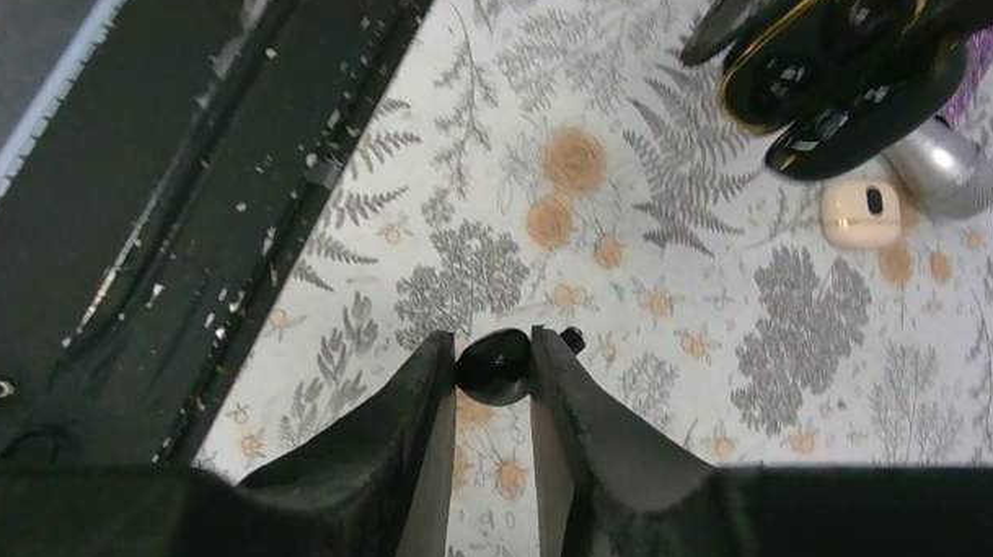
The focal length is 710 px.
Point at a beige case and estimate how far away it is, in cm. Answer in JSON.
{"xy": [861, 228], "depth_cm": 44.5}
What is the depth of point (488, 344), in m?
0.147
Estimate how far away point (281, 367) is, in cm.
35.7
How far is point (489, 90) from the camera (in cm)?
40.6
